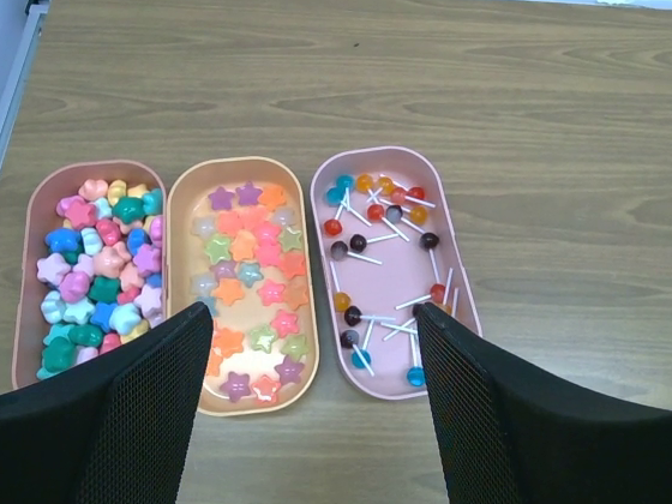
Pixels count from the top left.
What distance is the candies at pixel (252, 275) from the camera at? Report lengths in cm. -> 37.0 centimeters.
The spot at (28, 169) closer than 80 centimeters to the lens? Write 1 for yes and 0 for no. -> 1
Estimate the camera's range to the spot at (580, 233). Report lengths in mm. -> 403 millimeters.
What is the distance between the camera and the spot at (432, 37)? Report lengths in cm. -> 46.6 centimeters.
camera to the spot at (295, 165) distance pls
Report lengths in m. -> 0.413 meters.
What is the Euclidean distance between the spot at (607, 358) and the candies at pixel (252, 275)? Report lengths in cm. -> 28.7 centimeters.
